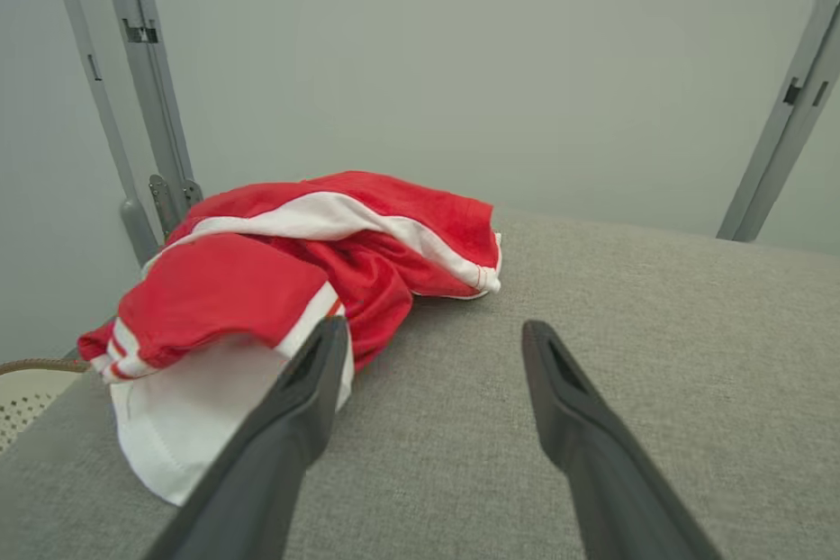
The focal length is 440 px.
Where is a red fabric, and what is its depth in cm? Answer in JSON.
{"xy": [230, 282], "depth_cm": 18.9}
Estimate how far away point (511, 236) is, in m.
0.40
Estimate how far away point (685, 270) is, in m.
0.36
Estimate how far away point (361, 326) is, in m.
0.23
